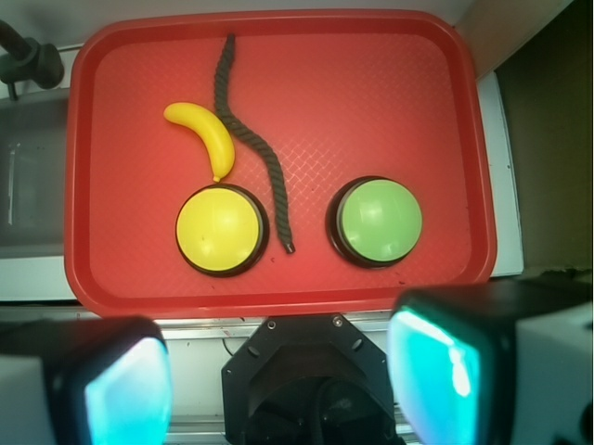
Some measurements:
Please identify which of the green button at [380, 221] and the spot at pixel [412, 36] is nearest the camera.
green button at [380, 221]
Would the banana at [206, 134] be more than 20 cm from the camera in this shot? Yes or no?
yes
